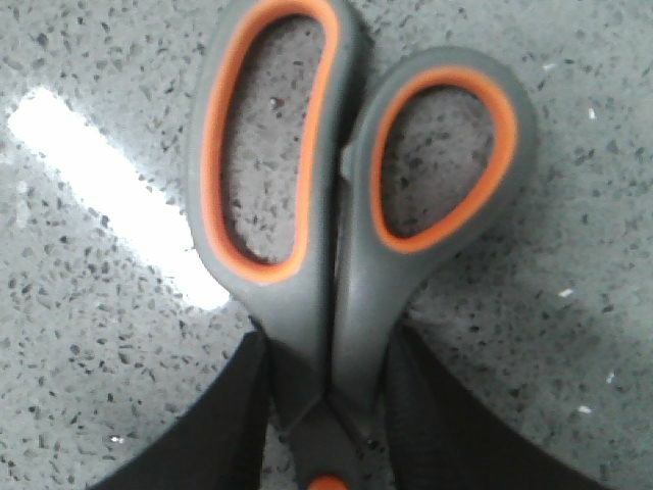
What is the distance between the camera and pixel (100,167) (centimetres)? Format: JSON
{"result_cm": 11.9}
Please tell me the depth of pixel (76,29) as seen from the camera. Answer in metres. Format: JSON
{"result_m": 0.116}
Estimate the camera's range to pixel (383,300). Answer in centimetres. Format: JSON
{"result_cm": 10.7}
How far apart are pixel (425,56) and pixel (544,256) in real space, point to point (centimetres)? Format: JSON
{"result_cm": 5.9}
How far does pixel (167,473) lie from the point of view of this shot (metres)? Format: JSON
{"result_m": 0.065}
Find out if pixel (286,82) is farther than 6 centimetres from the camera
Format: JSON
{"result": true}
